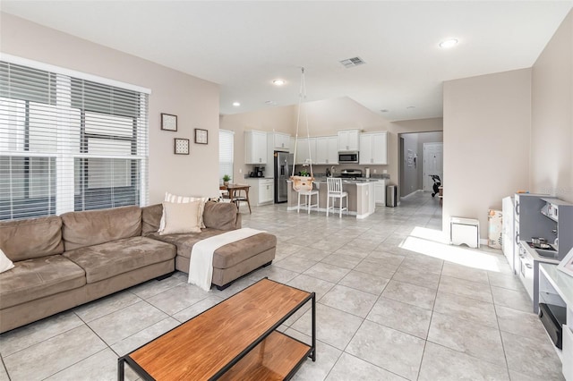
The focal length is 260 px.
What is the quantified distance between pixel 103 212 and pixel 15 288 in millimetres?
1242

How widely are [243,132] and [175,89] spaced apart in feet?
14.5

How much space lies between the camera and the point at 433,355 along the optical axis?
5.72 feet

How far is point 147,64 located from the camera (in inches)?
142

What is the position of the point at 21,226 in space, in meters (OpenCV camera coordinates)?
(-2.47, 0.34, 2.46)

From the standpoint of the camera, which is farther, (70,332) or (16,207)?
(16,207)

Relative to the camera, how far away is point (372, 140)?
852cm

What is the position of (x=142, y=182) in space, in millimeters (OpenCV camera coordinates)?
(-1979, -105, 3627)

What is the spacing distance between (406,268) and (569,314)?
1770 mm

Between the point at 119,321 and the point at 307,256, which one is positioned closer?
the point at 119,321

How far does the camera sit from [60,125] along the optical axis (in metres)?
2.90

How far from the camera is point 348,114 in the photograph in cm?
919

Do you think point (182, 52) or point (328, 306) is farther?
point (182, 52)

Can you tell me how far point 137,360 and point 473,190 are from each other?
485 cm

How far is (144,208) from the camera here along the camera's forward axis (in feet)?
11.2

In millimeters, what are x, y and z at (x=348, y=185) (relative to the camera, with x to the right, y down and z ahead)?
(1612, -128, 6824)

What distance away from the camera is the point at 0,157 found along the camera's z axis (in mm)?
2559

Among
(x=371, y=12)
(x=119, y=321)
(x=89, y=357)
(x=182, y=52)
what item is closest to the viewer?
(x=89, y=357)

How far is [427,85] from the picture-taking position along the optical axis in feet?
15.5

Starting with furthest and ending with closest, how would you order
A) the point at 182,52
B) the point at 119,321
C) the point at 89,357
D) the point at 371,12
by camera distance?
the point at 182,52
the point at 371,12
the point at 119,321
the point at 89,357

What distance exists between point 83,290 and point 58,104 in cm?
206

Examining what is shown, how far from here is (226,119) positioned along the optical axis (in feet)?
25.5

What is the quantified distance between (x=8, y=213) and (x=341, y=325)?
336 centimetres
